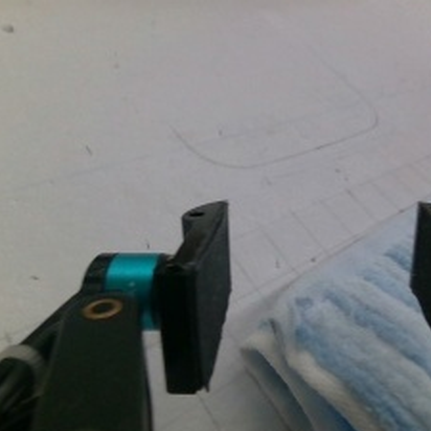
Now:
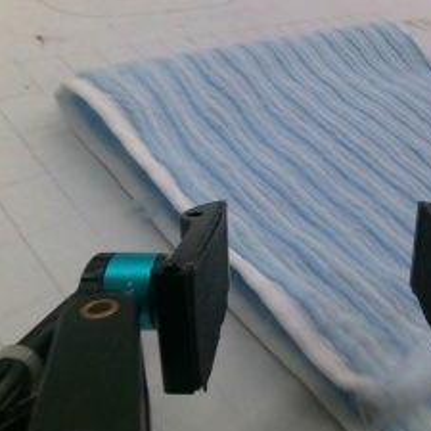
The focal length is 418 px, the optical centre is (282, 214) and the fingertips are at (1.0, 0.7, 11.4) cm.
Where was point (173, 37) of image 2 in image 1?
[333, 192]
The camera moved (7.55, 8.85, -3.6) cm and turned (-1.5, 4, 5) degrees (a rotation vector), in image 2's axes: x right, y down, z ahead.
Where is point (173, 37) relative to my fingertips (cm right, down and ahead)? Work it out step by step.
In image 1: (333, 192)
Lens distortion: small
With the camera's turn undone = (333, 192) rotated by (1.5, -4, -5) degrees = (301, 178)
Disparity in y = 178 − 37 = 141 px
Pixels from centre = 178 − 214 = -36 px
Depth = (focal length × move down − pixels from centre × move ahead) / disparity = (418 × 8.85 − (-36) × (-3.6)) / 141 = (3699.3 − 129.6) / 141 = 3569.7 / 141 = 25.3 cm
Right of the camera = (x − centre x) × depth / focal length = (173 − 282) × 25.3 / 418 = -6.6 cm
Down from the camera = (y − centre y) × depth / focal length = (37 − 214) × 25.3 / 418 = -10.7 cm
Offset = (right, down, depth) − fingertips = (-6.6, -10.7, 25.3) − (1.0, 0.7, 11.4) = (-7.6, -11.4, 13.9) cm
Between the fingers? no
